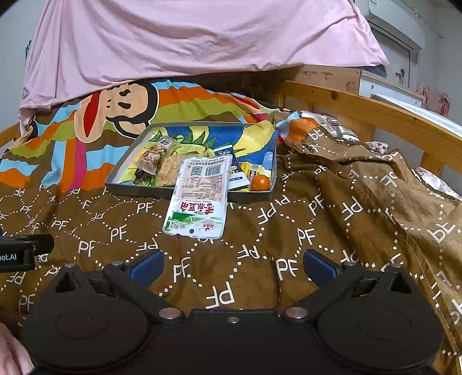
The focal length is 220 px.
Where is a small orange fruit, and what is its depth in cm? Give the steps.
Pixel: (260, 182)
Edges: (251, 183), (270, 183)
Apparent size = 270 − 251 = 19 px
Physical size ≈ 3.2 cm
Depth = focal length × physical size / apparent size = 220 × 3.2 / 19 = 37.1 cm
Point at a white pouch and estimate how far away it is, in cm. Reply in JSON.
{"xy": [199, 196], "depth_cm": 34.9}
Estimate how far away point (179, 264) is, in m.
0.261
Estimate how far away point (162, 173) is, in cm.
41.1
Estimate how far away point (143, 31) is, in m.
0.577
